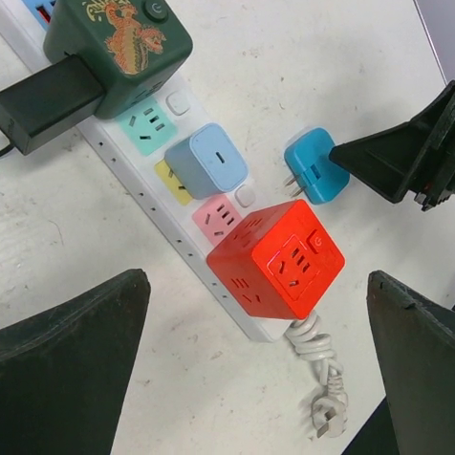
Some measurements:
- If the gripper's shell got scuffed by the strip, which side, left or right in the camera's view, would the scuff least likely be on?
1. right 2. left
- 1
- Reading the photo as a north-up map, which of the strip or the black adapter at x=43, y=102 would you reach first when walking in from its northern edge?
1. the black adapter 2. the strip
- 1
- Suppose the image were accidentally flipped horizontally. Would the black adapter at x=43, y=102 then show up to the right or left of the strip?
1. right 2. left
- 1
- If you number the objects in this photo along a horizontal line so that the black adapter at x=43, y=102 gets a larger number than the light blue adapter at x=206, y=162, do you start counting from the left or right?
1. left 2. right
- 2
